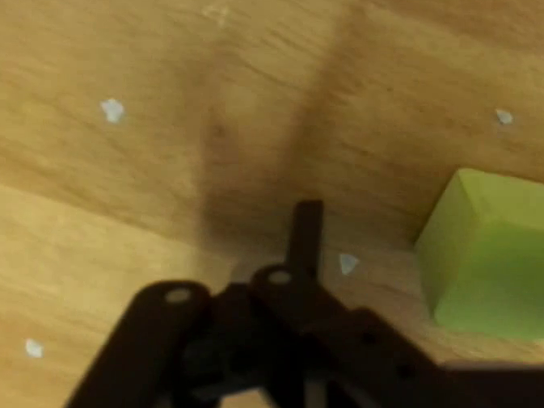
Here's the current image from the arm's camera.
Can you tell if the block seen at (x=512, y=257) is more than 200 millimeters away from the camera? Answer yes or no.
No.
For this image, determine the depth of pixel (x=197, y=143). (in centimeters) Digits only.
15.3
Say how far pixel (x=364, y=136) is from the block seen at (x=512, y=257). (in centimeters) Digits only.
4.7
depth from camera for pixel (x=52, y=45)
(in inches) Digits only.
5.7
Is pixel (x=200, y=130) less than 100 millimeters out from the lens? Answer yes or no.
No.
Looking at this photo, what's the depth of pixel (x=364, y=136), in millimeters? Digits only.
149
